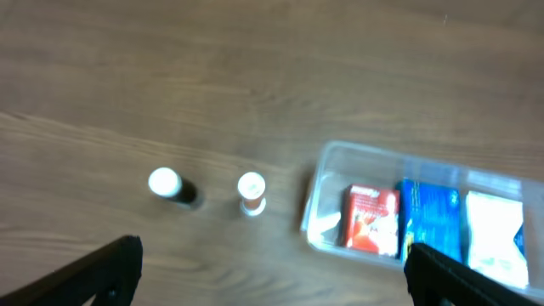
In order to align with the container located at 352,164, should the arm translate left or right? right
Need depth of the red box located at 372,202 from the camera. Give it in millimeters. 388
How much lateral travel brings the tool tip in line with the red box, in millimeters? Use signs: + is left. -140
Where along the depth axis is the container located at 352,164, counting from the camera, in millimeters? 440
